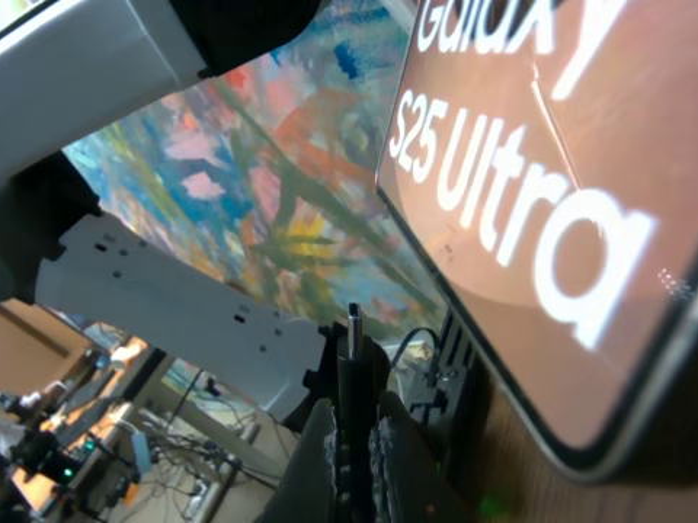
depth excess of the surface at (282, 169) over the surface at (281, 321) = 29.4 inches
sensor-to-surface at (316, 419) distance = 3.3 inches
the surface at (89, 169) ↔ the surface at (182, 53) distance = 59.8 inches
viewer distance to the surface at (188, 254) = 64.0 inches
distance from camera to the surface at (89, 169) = 58.8 inches
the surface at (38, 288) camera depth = 11.7 inches
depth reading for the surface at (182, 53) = 7.7 inches
